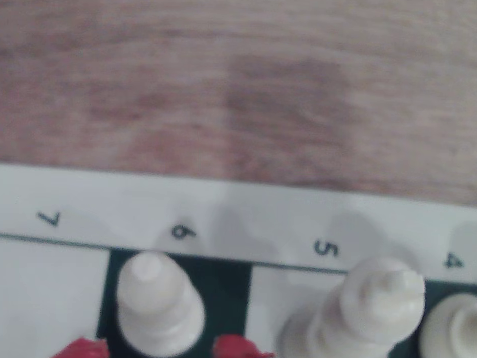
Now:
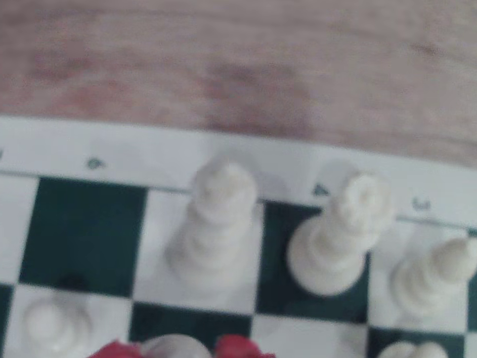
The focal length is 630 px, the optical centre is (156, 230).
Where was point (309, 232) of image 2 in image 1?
[450, 319]
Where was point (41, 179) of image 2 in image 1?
[112, 251]
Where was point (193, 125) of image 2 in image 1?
[301, 180]
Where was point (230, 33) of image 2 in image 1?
[336, 62]
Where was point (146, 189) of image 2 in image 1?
[249, 265]
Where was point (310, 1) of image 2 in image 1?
[421, 24]
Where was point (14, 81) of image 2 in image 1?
[71, 122]
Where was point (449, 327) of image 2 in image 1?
out of view
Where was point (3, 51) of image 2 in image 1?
[55, 83]
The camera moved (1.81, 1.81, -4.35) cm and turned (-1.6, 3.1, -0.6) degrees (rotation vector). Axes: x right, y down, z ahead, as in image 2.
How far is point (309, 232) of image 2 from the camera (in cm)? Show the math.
Same point in image 1: (450, 319)
Lens distortion: too large to triangulate
Depth ≈ 19.0 cm
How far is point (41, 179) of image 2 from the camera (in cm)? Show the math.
Same point in image 1: (112, 251)
Lens distortion: small
Without the rotation = (112, 251) rotated by (1.6, -3.1, 0.6) degrees = (77, 233)
Disparity in y = 233 - 179 = 54 px
Pixels from centre = 233 - 230 = 3 px
Depth = (focal length * move down - pixels from centre * move ahead) / disparity = (630 * 1.81 - 3 * (-4.35)) / 54 = (1140.3 - (-13.05)) / 54 = 1153.35 / 54 = 21.4 cm
